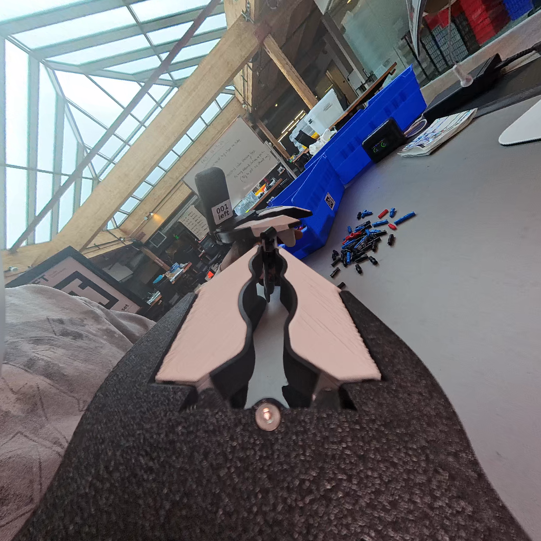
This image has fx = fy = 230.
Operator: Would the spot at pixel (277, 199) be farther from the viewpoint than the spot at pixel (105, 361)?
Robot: Yes.
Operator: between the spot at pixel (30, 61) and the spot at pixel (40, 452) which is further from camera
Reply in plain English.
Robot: Of the two, the spot at pixel (30, 61) and the spot at pixel (40, 452), the farther is the spot at pixel (30, 61).
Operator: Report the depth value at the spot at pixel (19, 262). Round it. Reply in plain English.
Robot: Looking through the camera, the spot at pixel (19, 262) is about 482 centimeters away.
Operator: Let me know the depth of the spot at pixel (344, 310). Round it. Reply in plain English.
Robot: From where the picture was taken, the spot at pixel (344, 310) is about 9 centimeters away.
